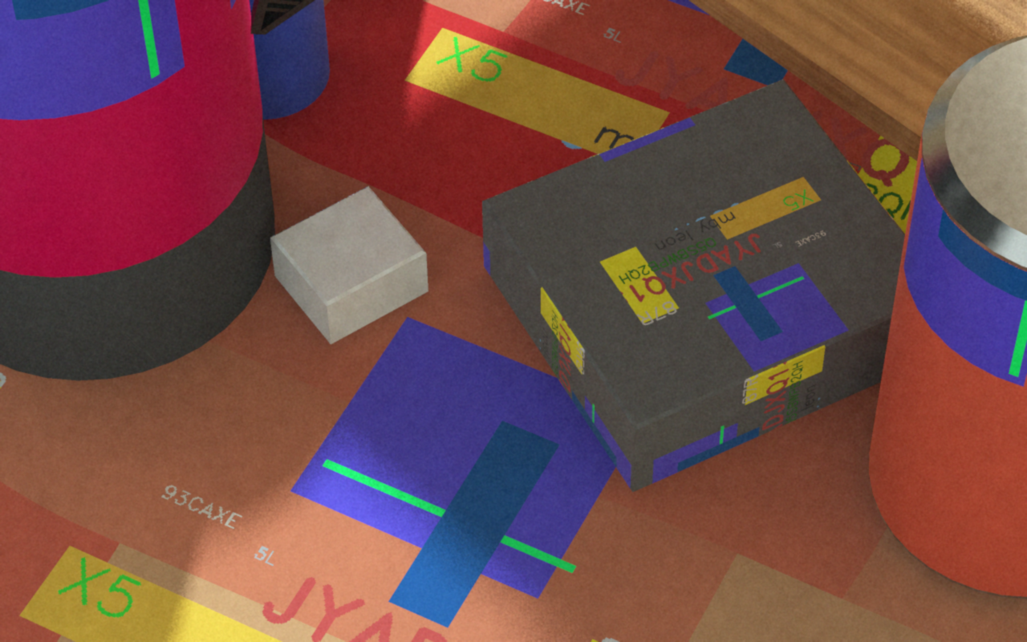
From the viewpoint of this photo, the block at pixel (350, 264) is 0.663 m away.
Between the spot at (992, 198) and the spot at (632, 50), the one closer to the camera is the spot at (992, 198).
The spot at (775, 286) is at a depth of 0.645 m.
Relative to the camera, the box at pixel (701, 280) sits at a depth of 0.646 m.
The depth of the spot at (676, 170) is 0.667 m.
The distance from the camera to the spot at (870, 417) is 0.655 m.
